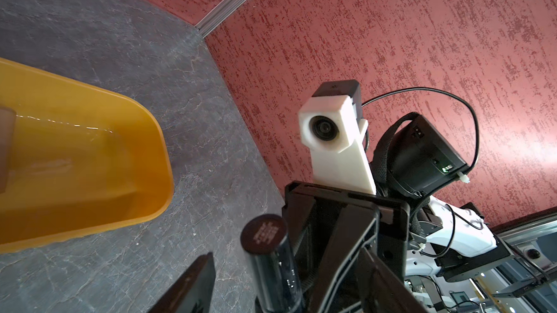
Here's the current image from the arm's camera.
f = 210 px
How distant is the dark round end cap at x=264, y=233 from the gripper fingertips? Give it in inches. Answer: Roughly 0.7 in.
